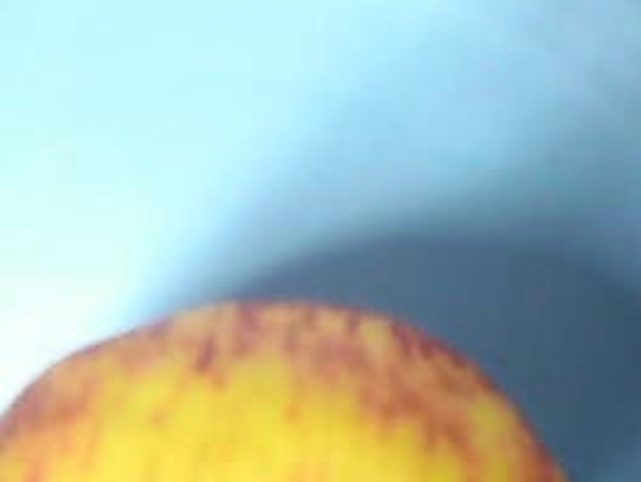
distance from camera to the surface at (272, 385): 3.2 inches.
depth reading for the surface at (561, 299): 5.4 inches.
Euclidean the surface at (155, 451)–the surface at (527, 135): 3.0 inches.
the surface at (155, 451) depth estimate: 3.0 inches.
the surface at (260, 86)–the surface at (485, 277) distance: 1.5 inches.
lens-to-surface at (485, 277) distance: 5.4 inches.
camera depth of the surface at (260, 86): 5.6 inches.
